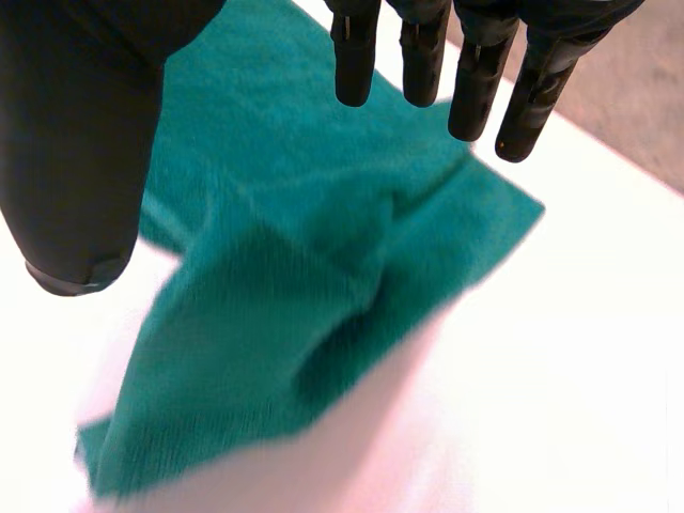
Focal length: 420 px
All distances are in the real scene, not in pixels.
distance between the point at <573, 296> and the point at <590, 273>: 5cm.
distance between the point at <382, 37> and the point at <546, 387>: 48cm.
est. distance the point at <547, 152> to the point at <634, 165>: 21cm.
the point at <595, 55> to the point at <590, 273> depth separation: 23cm.
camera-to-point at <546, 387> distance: 26cm.
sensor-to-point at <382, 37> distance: 56cm.
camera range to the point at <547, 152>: 51cm.
